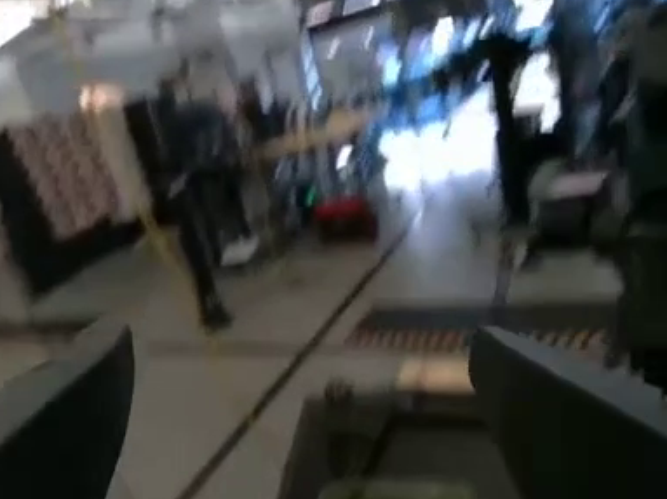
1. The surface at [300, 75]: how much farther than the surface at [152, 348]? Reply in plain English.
In this image, the surface at [300, 75] is behind the surface at [152, 348] by roughly 1.29 m.
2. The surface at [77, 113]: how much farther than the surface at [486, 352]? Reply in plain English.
In this image, the surface at [77, 113] is behind the surface at [486, 352] by roughly 4.23 m.
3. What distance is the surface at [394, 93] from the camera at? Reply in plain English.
From the lens, the surface at [394, 93] is about 4.80 m away.
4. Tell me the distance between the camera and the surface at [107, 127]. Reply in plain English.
The photo places the surface at [107, 127] at a depth of 4.40 m.
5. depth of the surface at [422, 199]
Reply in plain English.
The estimated depth of the surface at [422, 199] from the camera is 5.10 m.
